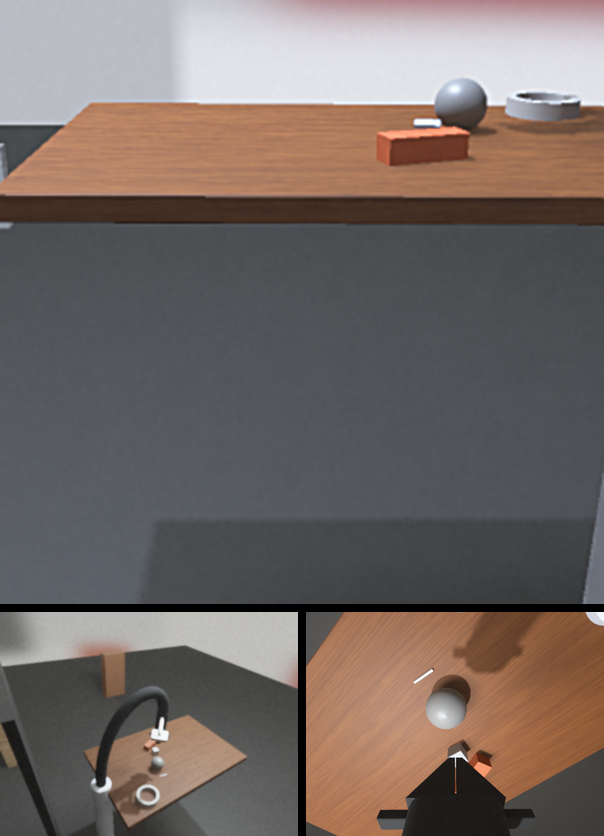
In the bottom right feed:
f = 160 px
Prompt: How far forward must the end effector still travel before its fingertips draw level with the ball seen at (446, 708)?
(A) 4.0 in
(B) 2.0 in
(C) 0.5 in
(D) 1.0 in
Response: A

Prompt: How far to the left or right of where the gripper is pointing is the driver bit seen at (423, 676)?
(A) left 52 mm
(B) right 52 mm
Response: A

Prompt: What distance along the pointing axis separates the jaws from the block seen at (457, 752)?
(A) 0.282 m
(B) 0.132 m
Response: B

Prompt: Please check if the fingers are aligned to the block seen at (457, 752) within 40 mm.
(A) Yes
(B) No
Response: B

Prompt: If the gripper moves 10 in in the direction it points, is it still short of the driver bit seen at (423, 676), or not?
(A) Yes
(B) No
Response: B

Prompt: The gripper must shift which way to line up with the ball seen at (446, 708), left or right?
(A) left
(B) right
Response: A

